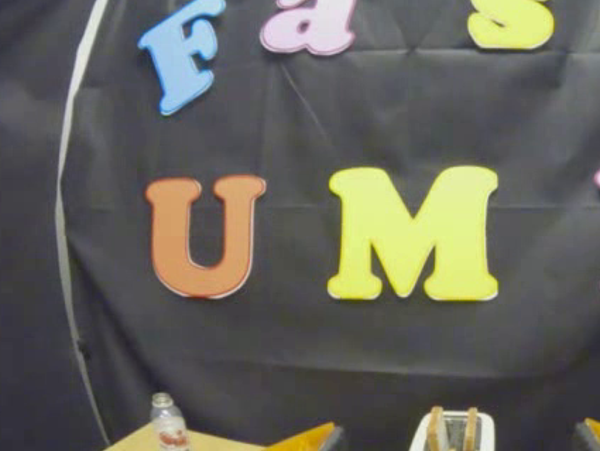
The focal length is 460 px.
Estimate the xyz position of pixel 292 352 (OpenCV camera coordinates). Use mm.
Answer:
(-28, 318, 997)

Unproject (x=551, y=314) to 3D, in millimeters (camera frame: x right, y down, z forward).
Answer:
(494, 204, 794)

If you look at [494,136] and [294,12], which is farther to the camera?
[294,12]

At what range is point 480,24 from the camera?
905 millimetres

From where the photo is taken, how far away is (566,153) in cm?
81.3

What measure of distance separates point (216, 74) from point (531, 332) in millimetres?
1024

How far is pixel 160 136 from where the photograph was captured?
1138 millimetres

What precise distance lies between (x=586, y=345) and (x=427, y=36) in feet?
2.808

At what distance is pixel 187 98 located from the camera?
3.683 feet

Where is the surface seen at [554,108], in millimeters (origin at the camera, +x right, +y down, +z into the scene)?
(516, -297, 829)

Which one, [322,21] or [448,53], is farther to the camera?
[322,21]

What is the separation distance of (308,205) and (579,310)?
24.80 inches

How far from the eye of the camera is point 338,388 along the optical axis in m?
0.955

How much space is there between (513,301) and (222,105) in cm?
85.7

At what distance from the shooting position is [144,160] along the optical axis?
1141 mm

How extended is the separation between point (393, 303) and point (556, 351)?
36.3 centimetres

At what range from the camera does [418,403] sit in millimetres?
886

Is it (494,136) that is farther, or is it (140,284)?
(140,284)

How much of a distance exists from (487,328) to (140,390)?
3.047 feet

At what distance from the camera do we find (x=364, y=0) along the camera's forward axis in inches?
39.74

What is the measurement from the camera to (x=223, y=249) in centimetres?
106.2
